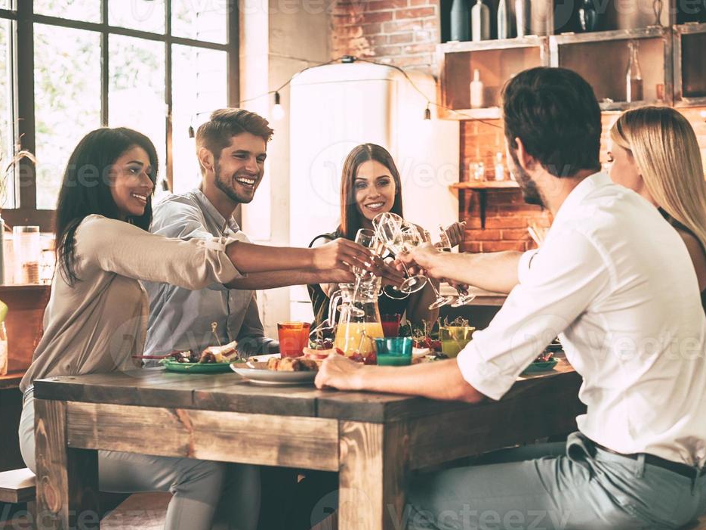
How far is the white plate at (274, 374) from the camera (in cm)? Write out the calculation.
Edges: (232, 370), (317, 370)
True span ≈ 17.7 cm
Span in the image = 317 − 232 = 85 px
Focal length ≈ 1260 px
Depth = focal length × true span ÷ span in the image = 1260 × 17.7 ÷ 85 = 262.4 cm
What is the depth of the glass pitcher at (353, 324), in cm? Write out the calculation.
Edges: (358, 277), (363, 362)
True span ≈ 20.2 cm
Span in the image = √((363 − 358)² + (362 − 277)²) = 85 px
Depth = focal length × true span ÷ span in the image = 1260 × 20.2 ÷ 85 = 299.4 cm
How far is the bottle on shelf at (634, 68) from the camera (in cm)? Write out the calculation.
Edges: (634, 41), (634, 102)
True span ≈ 31.5 cm
Span in the image = 102 − 41 = 61 px
Depth = focal length × true span ÷ span in the image = 1260 × 31.5 ÷ 61 = 650.7 cm
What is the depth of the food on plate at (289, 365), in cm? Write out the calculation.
Edges: (266, 364), (318, 364)
True span ≈ 10.9 cm
Span in the image = 318 − 266 = 52 px
Depth = focal length × true span ÷ span in the image = 1260 × 10.9 ÷ 52 = 264.1 cm
